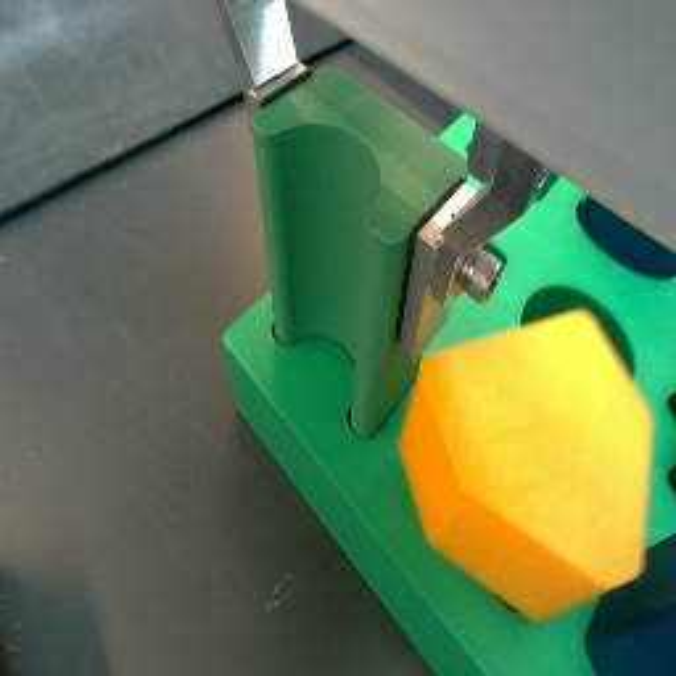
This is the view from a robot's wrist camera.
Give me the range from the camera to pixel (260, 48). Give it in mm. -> About 131 mm from the camera.
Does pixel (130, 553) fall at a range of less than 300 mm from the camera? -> yes
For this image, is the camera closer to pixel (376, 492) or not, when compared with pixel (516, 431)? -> no
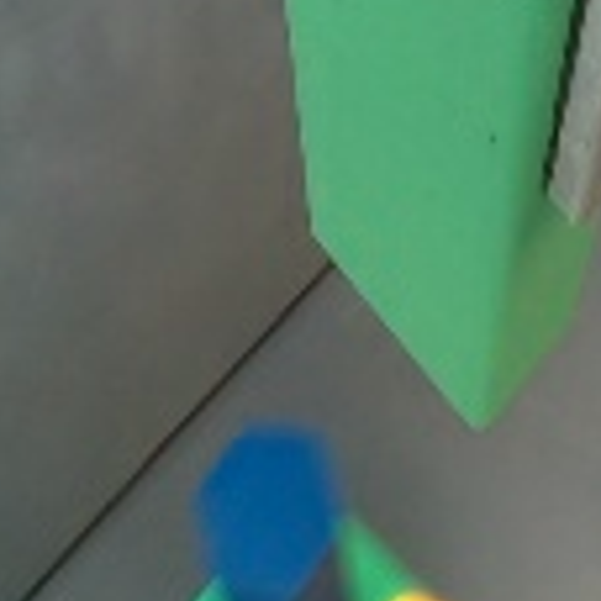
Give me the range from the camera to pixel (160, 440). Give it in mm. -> About 463 mm from the camera.
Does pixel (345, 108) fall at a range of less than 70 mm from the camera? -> no
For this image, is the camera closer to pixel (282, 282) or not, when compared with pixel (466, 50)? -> no
